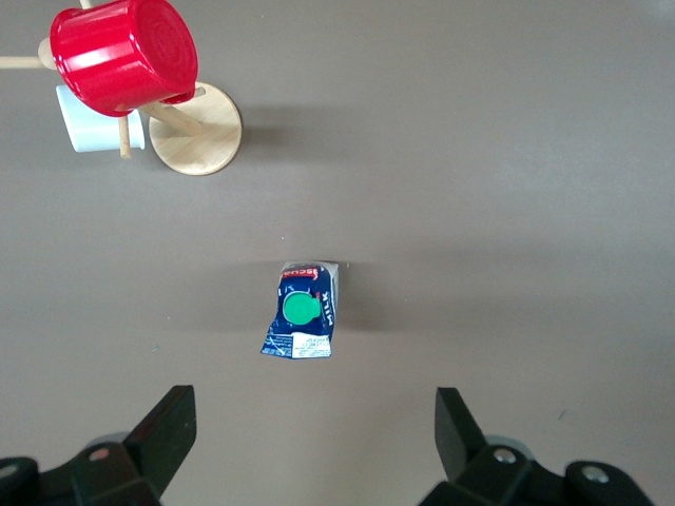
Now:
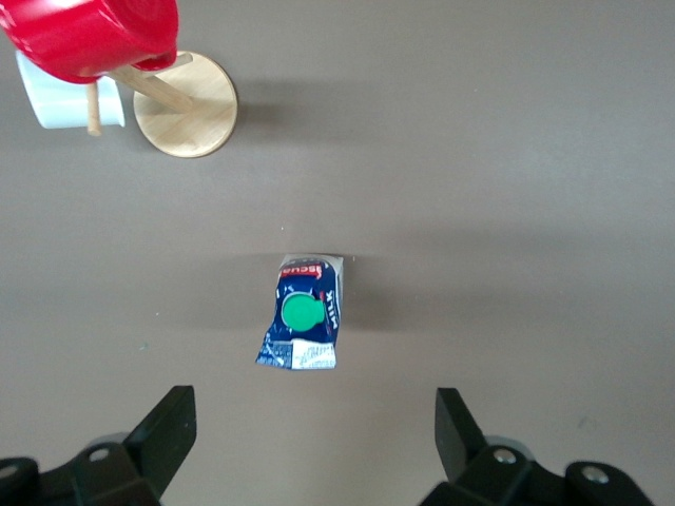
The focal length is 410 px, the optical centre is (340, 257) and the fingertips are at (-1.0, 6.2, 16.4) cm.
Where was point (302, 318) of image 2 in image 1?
[300, 314]
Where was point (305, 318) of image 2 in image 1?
[303, 314]
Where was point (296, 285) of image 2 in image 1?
[296, 285]
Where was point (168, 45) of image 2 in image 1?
[189, 85]
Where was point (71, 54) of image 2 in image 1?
[111, 94]
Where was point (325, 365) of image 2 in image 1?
[321, 354]
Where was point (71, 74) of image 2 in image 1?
[109, 109]
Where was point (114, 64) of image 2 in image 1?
[144, 101]
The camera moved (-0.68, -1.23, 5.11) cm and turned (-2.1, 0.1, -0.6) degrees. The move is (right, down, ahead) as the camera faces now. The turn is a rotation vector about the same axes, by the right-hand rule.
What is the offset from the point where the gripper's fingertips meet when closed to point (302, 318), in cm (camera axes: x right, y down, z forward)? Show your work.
Match in image 1: (300, 314)
Lens distortion: small
Corrected for the turn = (300, 314) rotated by (2.1, -0.1, 0.6) degrees = (299, 298)
Shift in y = 298 - 318 = -20 px
Pixels from centre = 298 - 257 = 41 px
Depth = (focal length * move down - pixels from centre * move ahead) / shift = (410 * (-1.23) - 41 * 5.11) / (-20) = (-504.3 - 209.51) / (-20) = -713.81 / (-20) = 35.7 cm
Right of the camera = (x - centre x) * depth / focal length = (302 - 340) * 35.7 / 410 = -3.3 cm
Down from the camera = (y - centre y) * depth / focal length = (318 - 257) * 35.7 / 410 = 5.3 cm
From the fingertips = (right, down, depth) - fingertips = (-3.3, 5.3, 35.7) - (-1.0, 6.2, 16.4) = (-2.3, -0.9, 19.3) cm
Between the fingers? no
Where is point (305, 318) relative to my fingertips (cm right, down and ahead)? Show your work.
Match in image 1: (303, 314)
Lens distortion: small
Corrected for the turn = (303, 314) rotated by (2.1, -0.1, 0.6) degrees = (302, 298)
Shift in y = 298 - 318 = -20 px
Pixels from centre = 298 - 257 = 41 px
Depth = (focal length * move down - pixels from centre * move ahead) / shift = (410 * (-1.23) - 41 * 5.11) / (-20) = (-504.3 - 209.51) / (-20) = -713.81 / (-20) = 35.7 cm
Right of the camera = (x - centre x) * depth / focal length = (305 - 340) * 35.7 / 410 = -3.0 cm
Down from the camera = (y - centre y) * depth / focal length = (318 - 257) * 35.7 / 410 = 5.3 cm
From the fingertips = (right, down, depth) - fingertips = (-3.0, 5.3, 35.7) - (-1.0, 6.2, 16.4) = (-2.0, -0.9, 19.3) cm
Between the fingers? no
